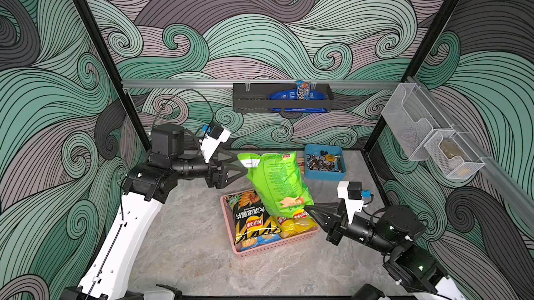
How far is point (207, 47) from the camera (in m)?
0.877
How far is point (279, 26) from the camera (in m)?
0.823
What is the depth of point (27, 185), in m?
0.582
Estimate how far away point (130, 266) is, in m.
0.422
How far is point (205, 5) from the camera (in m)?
0.779
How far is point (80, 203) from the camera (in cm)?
75.7
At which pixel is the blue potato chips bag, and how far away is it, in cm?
(263, 240), 86.0 cm
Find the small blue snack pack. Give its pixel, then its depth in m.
(303, 88), 0.925 m
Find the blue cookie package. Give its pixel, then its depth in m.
(286, 94), 0.947 m
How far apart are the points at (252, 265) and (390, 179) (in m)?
0.768
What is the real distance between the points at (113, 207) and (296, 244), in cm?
76.8
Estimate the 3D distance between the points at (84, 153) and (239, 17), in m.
0.718
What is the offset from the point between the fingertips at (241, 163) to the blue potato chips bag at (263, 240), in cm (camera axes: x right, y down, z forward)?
7.5, 28.5, 25.2
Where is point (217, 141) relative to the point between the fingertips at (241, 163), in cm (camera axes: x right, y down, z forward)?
-5.4, -5.0, -8.1
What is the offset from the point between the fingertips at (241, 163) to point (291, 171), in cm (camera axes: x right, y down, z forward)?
11.4, 2.0, -10.0
